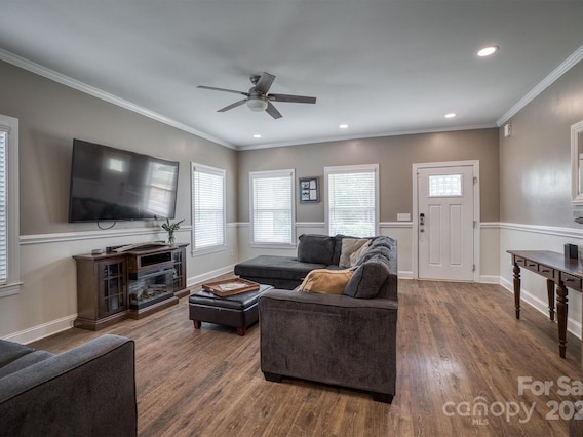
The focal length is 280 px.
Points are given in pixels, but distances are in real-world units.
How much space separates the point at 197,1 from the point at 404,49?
1.77 metres

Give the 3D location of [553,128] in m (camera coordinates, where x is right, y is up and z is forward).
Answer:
(2.90, 0.99, 3.07)

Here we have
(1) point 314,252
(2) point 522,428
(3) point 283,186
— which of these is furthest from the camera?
(3) point 283,186

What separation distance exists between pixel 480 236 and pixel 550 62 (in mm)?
2767

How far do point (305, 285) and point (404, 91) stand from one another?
9.05ft

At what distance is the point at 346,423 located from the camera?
1.67 metres

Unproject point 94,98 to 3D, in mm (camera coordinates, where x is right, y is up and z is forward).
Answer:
(-2343, 1428, 3408)

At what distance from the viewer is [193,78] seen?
308cm

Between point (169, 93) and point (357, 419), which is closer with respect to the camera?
point (357, 419)

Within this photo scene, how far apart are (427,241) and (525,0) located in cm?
366

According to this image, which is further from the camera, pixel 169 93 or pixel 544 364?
pixel 169 93

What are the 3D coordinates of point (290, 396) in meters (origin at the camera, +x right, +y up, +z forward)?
(0.00, -1.21, 1.93)

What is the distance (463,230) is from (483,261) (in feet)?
1.99

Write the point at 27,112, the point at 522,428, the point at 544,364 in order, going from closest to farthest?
the point at 522,428, the point at 544,364, the point at 27,112

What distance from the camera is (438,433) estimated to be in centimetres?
158

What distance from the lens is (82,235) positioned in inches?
128

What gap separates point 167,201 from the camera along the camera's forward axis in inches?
170

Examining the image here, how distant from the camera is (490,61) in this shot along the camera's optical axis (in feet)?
8.97

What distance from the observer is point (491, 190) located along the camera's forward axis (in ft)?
15.3

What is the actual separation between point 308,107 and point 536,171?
9.84 feet

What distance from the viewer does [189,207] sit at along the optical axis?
16.0ft

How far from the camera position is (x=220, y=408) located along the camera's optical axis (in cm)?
182

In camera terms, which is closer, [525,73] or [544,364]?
[544,364]
